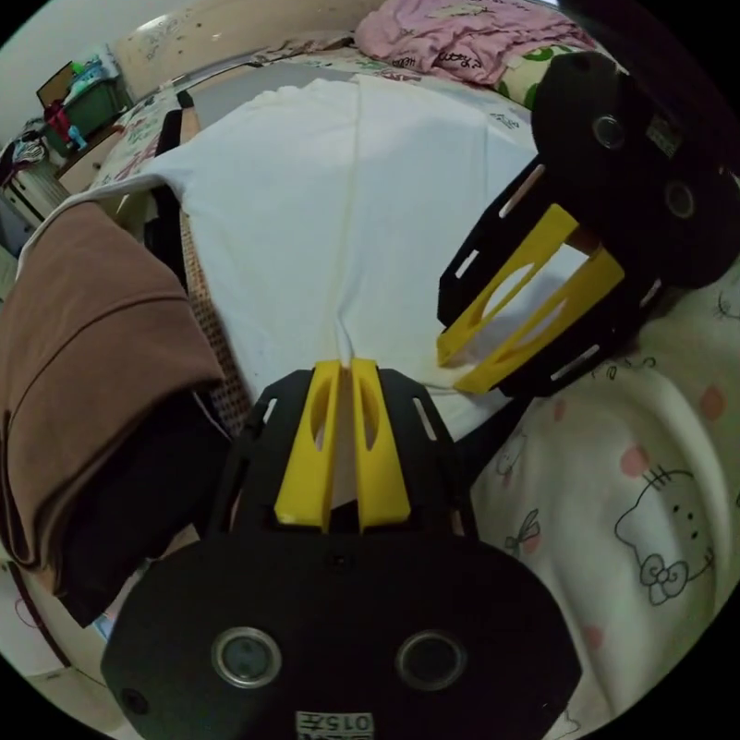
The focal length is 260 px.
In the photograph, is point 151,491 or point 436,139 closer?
point 151,491

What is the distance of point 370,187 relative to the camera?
0.311m

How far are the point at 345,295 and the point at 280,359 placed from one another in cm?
9.0

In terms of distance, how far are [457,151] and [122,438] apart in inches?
23.64

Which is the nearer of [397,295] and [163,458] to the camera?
[163,458]

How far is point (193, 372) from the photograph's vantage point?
0.477ft

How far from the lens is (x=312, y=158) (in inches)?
13.17

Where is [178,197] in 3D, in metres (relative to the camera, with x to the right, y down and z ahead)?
(-0.319, -0.293, 0.301)

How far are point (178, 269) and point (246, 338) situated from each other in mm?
180

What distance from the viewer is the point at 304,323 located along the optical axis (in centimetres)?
24.2

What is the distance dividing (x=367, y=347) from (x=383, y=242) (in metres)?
0.132

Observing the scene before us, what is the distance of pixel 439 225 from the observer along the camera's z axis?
28.6cm

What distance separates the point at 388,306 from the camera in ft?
0.811

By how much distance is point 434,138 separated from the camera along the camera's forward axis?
1.217 ft

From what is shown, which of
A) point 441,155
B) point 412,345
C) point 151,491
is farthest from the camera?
point 441,155

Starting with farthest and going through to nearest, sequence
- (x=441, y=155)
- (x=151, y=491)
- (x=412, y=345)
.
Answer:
(x=441, y=155), (x=412, y=345), (x=151, y=491)

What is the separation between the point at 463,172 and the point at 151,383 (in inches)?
19.27

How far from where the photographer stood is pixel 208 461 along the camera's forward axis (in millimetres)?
156

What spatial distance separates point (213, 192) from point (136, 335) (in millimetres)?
335

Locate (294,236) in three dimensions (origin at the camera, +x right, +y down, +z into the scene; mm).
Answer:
(-89, -161, 278)

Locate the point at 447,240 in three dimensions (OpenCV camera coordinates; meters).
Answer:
(0.094, -0.151, 0.278)

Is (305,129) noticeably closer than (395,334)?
No

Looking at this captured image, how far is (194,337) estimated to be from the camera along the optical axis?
16.1 cm
